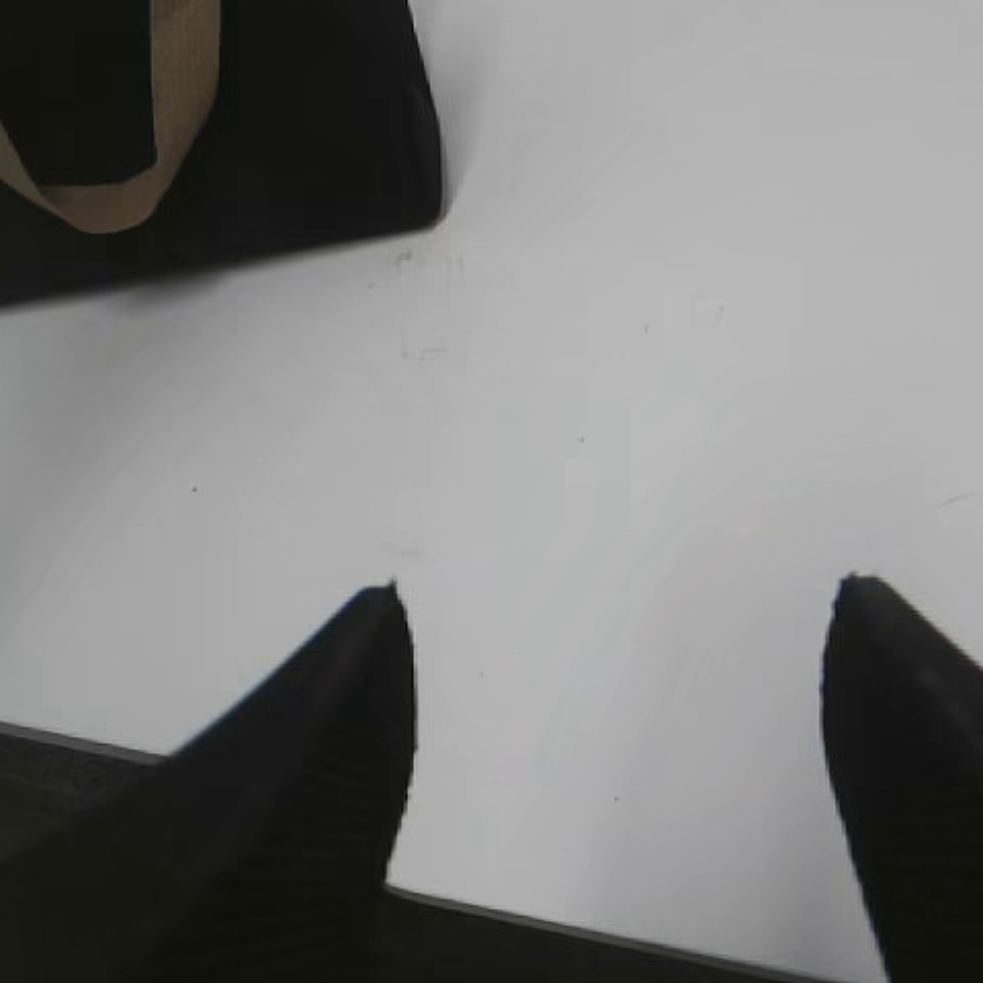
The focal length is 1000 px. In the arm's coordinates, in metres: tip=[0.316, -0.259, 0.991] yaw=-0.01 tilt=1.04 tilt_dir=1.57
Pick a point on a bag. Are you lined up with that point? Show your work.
Bag: at (283, 123)
Going straight down, the gripper lands at: (626, 966)
Gap right in the image ≈ -0.138 m
Gap up in the image ≈ 0.309 m
Image right, in the arm's axes = (cos(yaw), sin(yaw)) = (cos(-0.01), sin(-0.01)) = (1.000, -0.010)
Image up, in the arm's axes = (-sin(yaw), cos(yaw)) = (0.010, 1.000)
Move = gap right × image right + gap up × image up = -0.138 × (1.000, -0.010) + 0.309 × (0.010, 1.000) = (-0.135, 0.310) m
New position = tip + move = (0.316, -0.259) + (-0.135, 0.310) = (0.181, 0.051) m
Length of the move = √((-0.135)² + 0.310²) = 0.338 m
Lined up (within 0.02 m)? 0.338 ≥ 0.02, so no
